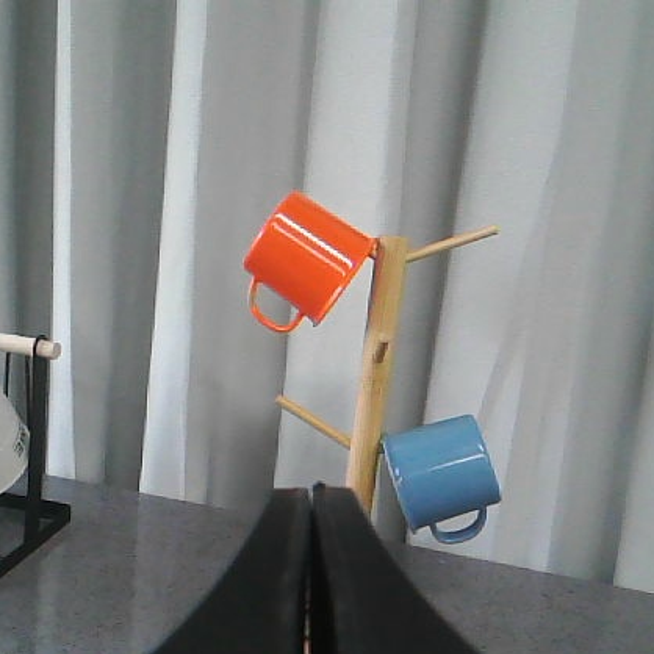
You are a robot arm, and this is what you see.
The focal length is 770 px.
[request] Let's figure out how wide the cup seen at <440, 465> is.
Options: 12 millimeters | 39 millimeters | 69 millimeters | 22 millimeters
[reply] 69 millimeters
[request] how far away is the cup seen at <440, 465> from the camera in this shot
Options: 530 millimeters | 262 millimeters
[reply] 530 millimeters
